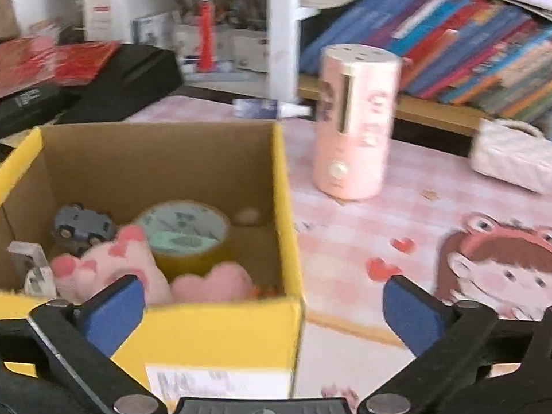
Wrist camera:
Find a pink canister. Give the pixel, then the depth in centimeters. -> (357, 118), 42.7 cm
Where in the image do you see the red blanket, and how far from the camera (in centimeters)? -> I can't tell, because I don't see any red blanket.
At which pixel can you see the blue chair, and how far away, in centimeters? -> This photo doesn't show any blue chair.
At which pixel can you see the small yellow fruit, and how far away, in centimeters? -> I can't find the small yellow fruit in this picture.
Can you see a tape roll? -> yes
